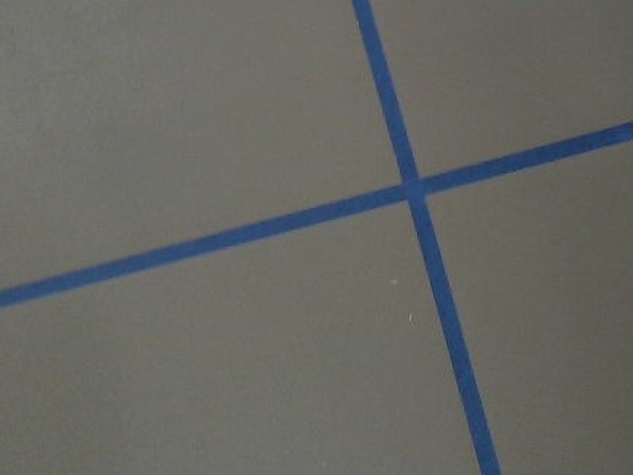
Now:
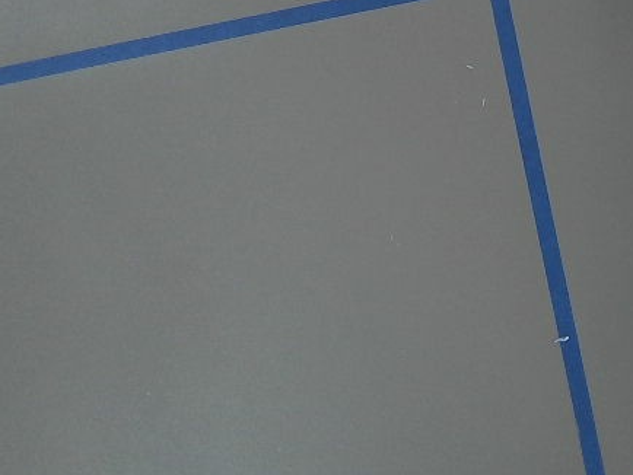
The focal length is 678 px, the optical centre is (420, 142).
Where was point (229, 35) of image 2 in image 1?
[161, 262]
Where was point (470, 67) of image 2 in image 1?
[395, 281]
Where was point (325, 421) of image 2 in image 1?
out of view
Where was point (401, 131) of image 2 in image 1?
[331, 350]
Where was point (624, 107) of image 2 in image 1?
[552, 312]
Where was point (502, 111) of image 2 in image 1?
[430, 323]
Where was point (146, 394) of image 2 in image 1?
out of view
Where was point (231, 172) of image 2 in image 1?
[165, 400]
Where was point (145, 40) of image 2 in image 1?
[81, 271]
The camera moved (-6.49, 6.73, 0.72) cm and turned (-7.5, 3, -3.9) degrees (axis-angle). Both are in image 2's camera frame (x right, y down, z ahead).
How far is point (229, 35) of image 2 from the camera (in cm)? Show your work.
Match in image 1: (161, 262)
Lens distortion: small
With the camera's turn undone = (161, 262) rotated by (7.5, -3, 3.9) degrees = (118, 155)
Parallax in y = 155 - 35 = 120 px
Pixels from centre = 155 - 142 = 13 px
Depth = (focal length * move down - pixels from centre * move ahead) / parallax = (678 * 6.73 - 13 * 0.72) / 120 = (4562.94 - 9.36) / 120 = 4553.58 / 120 = 37.9 cm
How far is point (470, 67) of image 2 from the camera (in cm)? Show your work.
Match in image 1: (395, 281)
Lens distortion: small
With the camera's turn undone = (395, 281) rotated by (7.5, -3, 3.9) degrees = (354, 188)
Parallax in y = 188 - 67 = 121 px
Pixels from centre = 188 - 142 = 46 px
Depth = (focal length * move down - pixels from centre * move ahead) / parallax = (678 * 6.73 - 46 * 0.72) / 121 = (4562.94 - 33.12) / 121 = 4529.82 / 121 = 37.4 cm
